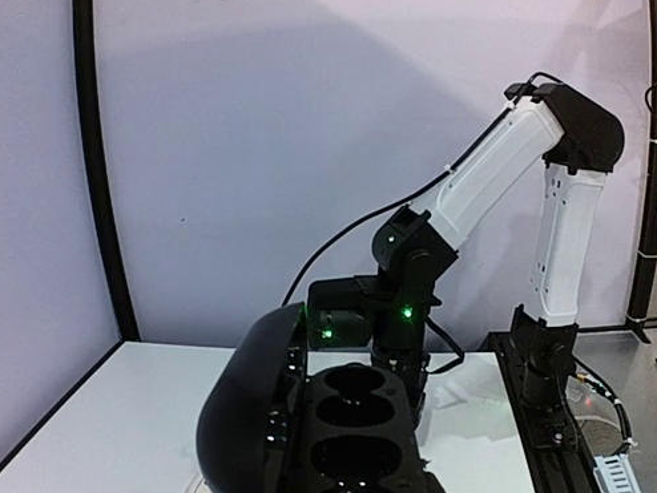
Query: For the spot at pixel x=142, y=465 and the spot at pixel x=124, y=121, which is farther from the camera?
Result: spot at pixel x=124, y=121
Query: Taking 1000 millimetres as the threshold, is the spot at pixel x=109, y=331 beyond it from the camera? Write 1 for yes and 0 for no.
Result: 0
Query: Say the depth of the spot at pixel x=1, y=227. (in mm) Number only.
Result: 574
